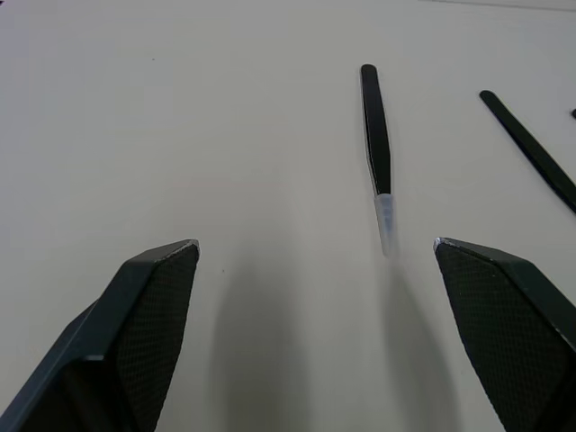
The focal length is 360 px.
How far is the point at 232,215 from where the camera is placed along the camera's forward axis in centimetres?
13.5

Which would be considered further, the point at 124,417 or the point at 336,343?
the point at 336,343

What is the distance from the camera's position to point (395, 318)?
0.377 feet

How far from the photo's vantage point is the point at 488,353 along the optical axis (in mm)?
76

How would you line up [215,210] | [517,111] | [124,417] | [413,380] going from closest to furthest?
[124,417]
[413,380]
[215,210]
[517,111]

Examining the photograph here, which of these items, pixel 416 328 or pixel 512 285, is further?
pixel 416 328

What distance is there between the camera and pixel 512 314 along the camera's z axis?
68mm

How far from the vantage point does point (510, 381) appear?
0.07m

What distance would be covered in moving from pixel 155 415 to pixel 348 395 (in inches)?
2.14

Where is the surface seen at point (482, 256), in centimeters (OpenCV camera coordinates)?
(4.3, 0.9, 7.8)

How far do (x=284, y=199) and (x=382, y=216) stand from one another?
0.04m

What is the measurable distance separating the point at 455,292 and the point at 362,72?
136mm

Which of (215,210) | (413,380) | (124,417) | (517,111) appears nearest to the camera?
(124,417)

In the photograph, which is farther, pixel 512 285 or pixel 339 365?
pixel 339 365

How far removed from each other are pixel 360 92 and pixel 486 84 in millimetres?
73

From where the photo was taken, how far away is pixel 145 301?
6.5 centimetres

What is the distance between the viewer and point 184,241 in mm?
99

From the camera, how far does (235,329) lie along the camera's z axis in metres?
0.11

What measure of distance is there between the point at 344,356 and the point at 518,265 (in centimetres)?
5.7

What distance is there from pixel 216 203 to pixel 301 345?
0.203 feet

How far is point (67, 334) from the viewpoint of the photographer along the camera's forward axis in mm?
59

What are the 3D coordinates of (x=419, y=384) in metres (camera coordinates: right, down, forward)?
(0.038, 0.049, 0.103)

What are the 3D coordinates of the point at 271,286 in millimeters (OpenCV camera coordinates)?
(-6, 24, 120)
